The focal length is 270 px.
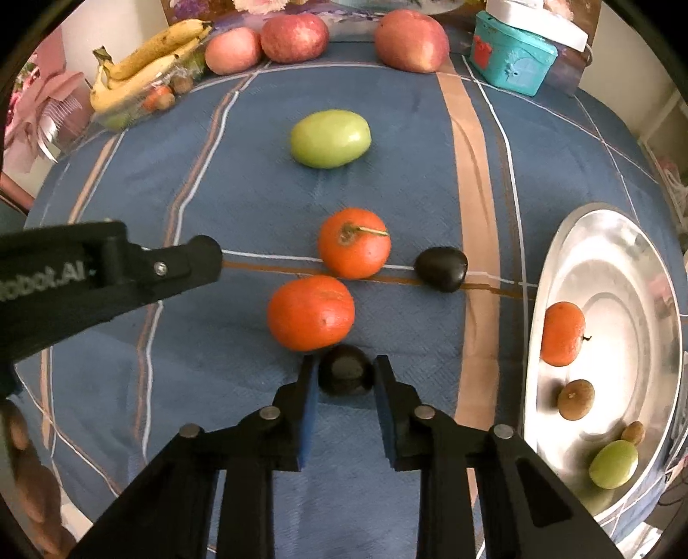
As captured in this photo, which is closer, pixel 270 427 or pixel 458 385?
pixel 270 427

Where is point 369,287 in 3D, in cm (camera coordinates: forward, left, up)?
(14.0, -1.4, 0.4)

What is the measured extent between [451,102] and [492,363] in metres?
0.207

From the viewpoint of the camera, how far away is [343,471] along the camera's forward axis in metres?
0.118

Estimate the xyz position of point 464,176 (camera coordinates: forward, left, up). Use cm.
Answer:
(15.0, -8.1, 7.9)

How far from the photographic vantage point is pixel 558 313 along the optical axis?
0.342 feet

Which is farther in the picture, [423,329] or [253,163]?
[253,163]

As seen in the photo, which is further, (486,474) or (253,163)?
(253,163)

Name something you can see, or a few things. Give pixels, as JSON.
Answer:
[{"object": "steel plate", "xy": [636, 240]}]

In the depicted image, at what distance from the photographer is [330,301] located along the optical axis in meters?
0.113

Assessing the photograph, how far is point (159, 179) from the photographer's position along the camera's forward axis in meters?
0.176

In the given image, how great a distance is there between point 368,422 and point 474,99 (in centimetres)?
27.0

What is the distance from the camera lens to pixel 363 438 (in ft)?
0.400

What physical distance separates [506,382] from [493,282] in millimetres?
58

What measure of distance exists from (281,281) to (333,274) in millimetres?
29

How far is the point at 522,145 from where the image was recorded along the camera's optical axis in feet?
0.503

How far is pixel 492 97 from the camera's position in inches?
6.76

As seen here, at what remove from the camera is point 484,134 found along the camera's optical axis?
0.155 metres
